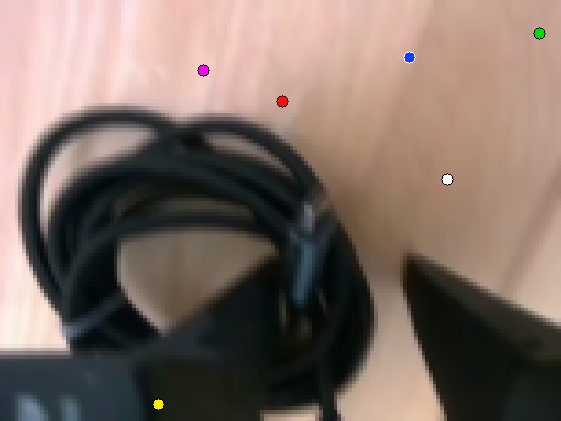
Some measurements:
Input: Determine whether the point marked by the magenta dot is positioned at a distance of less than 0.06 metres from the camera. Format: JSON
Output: {"answer": false}
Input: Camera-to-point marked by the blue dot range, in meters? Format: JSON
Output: {"answer_m": 0.087}
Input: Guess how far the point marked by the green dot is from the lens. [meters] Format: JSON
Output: {"answer_m": 0.083}
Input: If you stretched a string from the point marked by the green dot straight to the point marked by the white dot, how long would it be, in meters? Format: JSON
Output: {"answer_m": 0.039}
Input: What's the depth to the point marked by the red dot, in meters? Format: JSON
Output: {"answer_m": 0.090}
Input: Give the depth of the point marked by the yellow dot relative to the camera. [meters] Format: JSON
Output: {"answer_m": 0.040}
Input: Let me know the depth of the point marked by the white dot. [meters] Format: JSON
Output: {"answer_m": 0.093}
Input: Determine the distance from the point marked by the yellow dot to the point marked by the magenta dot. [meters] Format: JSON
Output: {"answer_m": 0.072}
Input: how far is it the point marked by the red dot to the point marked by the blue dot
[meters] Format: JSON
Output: {"answer_m": 0.032}
